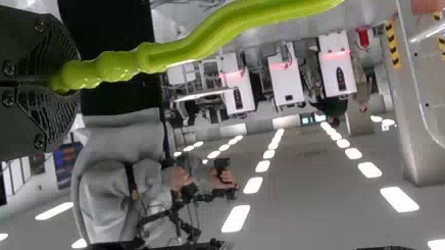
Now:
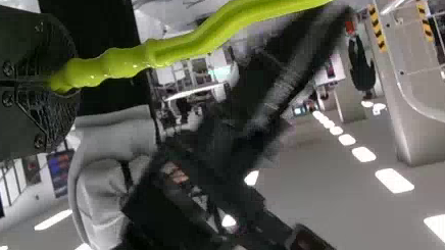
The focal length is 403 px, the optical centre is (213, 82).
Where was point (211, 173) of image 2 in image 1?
moved
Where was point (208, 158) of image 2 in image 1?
moved
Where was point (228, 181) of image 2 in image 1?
moved
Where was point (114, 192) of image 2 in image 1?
[117, 194]
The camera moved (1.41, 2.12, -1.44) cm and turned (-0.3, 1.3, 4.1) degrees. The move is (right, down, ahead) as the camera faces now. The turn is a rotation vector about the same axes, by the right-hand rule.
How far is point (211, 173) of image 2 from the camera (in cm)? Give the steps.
Match in image 1: it moved, so can't triangulate
Estimated depth ≈ 29.5 cm
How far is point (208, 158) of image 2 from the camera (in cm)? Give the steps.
Match in image 1: it moved, so can't triangulate
Estimated depth ≈ 29.4 cm
